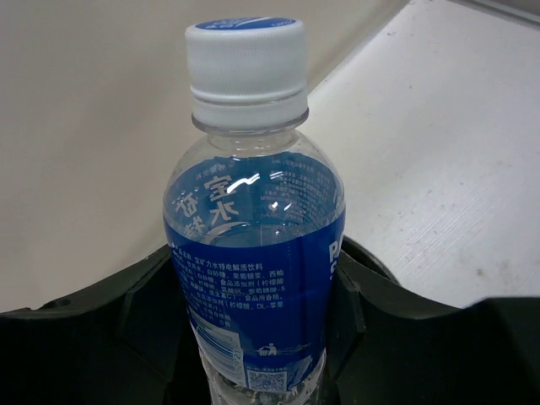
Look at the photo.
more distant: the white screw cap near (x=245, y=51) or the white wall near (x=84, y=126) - The white wall
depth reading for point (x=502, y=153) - 19.8 inches
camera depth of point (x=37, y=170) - 17.9 inches
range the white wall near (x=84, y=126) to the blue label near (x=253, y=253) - 18.4 inches
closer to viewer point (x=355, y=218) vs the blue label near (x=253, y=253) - The blue label near (x=253, y=253)
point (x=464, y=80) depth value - 22.3 inches
